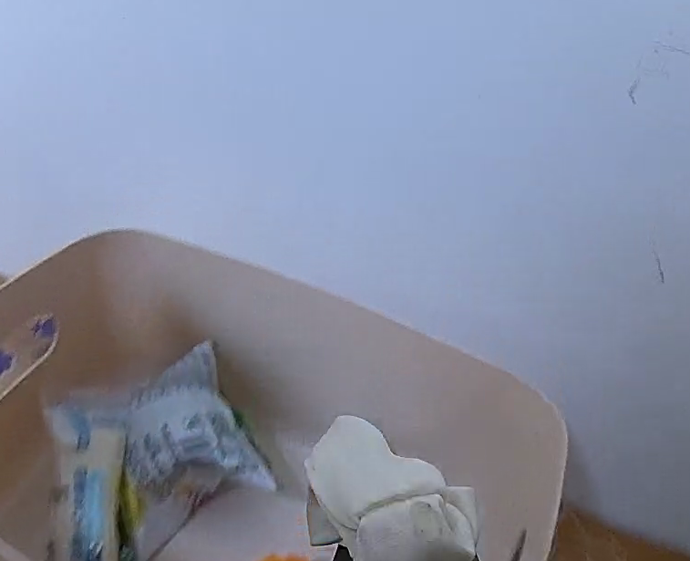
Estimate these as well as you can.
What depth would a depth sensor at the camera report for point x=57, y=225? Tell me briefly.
Roughly 46.8 cm from the viewpoint.
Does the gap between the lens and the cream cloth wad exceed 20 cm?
no
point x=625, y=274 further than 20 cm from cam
yes
